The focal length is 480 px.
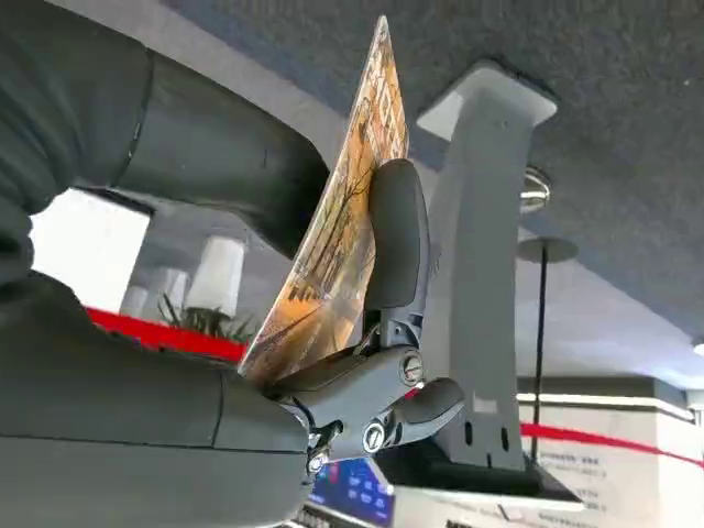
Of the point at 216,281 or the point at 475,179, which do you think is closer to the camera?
the point at 475,179

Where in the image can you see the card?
[341,219]

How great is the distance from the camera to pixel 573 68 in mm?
1198

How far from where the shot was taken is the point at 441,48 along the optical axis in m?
1.222

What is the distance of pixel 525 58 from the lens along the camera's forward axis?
120.2 cm

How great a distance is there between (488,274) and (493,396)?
0.296m

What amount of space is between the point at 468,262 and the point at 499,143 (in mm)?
366

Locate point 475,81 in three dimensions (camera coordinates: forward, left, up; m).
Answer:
(1.253, -0.329, 0.482)

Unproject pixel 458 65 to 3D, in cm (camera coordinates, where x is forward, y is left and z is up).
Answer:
(126.4, -28.4, 53.0)

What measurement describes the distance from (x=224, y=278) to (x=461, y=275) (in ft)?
5.885

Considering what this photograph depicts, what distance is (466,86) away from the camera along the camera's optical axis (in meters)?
1.268

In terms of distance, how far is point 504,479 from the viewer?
99.2cm

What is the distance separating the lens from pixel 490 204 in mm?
1230

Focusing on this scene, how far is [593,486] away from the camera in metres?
4.272

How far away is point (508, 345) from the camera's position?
3.757ft

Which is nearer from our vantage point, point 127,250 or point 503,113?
point 503,113

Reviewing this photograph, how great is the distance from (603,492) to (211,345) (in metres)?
4.495

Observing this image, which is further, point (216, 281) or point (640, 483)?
point (640, 483)
